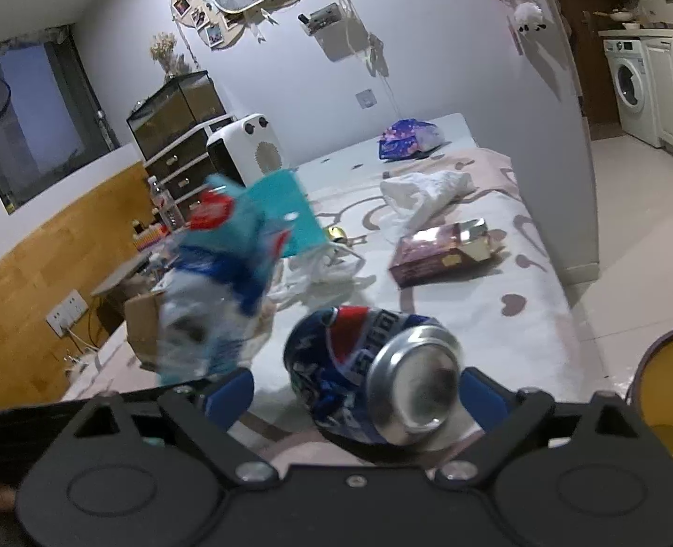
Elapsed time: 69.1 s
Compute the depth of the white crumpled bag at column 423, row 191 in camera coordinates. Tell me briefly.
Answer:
Roughly 38.5 centimeters from the viewpoint.
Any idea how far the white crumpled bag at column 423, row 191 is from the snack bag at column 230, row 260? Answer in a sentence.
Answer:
It's about 25.0 centimeters.
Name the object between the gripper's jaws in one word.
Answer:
Can
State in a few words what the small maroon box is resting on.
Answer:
A patterned white cloth
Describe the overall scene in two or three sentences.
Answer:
A black gripper with blue pads is at a crumpled, dark blue soda can on a table covered with a patterned white cloth. Packets, boxes and crumpled white material are scattered around it. Behind the table are a pale wall with hanging decorations, a window on the left and a washing machine in the room on the right.
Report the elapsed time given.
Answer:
69.1 s
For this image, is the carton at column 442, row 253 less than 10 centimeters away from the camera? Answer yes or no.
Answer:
No
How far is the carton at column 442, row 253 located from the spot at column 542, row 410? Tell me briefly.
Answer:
About 22.3 centimeters.
